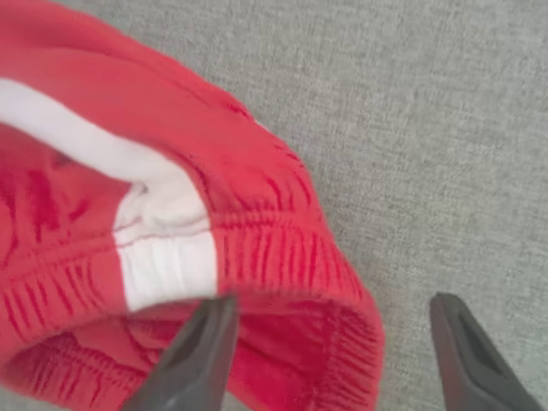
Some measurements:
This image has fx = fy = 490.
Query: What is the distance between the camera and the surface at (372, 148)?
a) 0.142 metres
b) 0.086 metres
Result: a
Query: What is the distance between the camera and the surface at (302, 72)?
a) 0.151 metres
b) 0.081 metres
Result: a
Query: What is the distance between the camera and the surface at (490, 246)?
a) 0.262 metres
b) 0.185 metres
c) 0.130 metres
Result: c
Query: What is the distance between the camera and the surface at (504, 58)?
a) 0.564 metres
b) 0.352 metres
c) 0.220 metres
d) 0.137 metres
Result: d
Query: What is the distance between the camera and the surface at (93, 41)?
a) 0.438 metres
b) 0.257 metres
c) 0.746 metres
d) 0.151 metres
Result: d
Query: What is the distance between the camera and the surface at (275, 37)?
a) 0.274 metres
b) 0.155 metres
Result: b
